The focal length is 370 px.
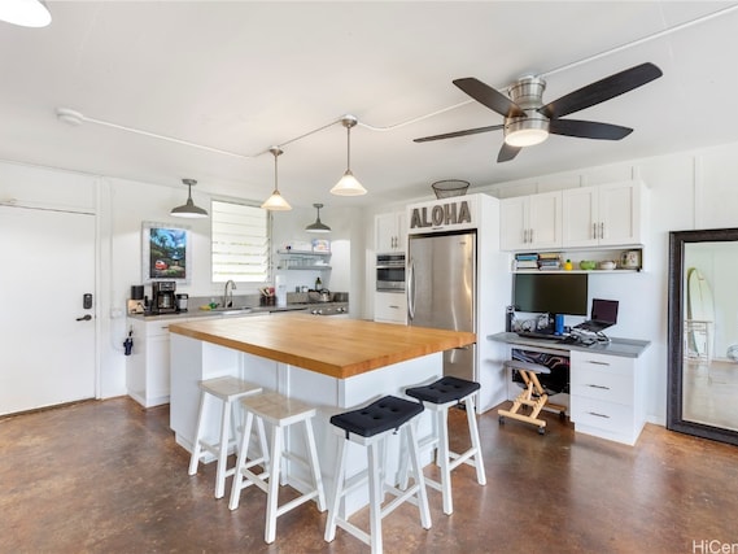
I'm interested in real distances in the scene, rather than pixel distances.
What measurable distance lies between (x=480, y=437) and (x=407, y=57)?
9.50 feet

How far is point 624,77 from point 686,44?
20.3 inches

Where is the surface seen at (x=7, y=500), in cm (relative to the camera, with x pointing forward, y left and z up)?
(238, 222, -137)

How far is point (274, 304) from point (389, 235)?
2.02m

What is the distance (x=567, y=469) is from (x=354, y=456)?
163 cm

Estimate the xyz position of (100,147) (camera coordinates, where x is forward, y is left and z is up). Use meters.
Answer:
(3.28, 2.30, 1.11)

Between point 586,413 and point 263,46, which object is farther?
point 586,413

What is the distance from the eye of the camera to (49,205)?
3.96 metres

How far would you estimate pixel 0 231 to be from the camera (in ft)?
12.2

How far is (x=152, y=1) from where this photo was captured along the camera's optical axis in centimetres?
157

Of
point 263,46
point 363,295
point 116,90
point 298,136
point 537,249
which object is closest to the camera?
point 263,46

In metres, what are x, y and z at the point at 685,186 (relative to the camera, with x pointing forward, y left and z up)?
(3.19, -2.83, 0.81)

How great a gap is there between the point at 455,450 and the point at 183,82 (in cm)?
313

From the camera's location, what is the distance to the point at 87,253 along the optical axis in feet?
13.7

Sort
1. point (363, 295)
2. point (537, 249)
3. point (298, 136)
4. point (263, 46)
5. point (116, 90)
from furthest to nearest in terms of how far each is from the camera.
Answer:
point (363, 295) → point (537, 249) → point (298, 136) → point (116, 90) → point (263, 46)

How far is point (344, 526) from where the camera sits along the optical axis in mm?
1843

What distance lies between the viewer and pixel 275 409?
207cm

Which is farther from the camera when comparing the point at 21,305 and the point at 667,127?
the point at 21,305

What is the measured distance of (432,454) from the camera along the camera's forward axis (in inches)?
107

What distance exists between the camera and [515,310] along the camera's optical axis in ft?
13.4

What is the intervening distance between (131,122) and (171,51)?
112cm

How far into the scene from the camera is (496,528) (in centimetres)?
201

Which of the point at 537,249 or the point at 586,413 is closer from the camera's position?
the point at 586,413
